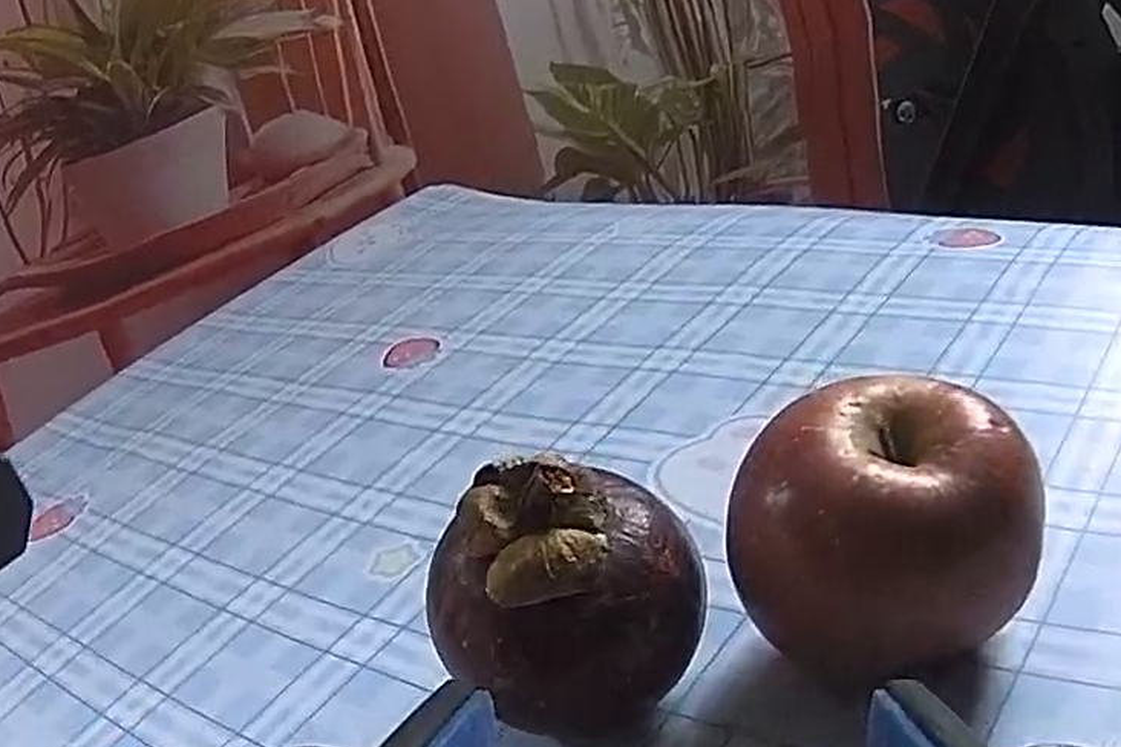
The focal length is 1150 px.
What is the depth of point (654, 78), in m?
1.042
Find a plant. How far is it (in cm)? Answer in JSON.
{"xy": [132, 58], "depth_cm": 80.4}
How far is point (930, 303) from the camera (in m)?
0.389
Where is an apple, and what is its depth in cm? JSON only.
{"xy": [890, 507], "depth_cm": 20.7}
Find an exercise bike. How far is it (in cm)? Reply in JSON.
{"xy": [1060, 72], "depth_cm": 105.6}
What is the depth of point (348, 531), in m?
0.343
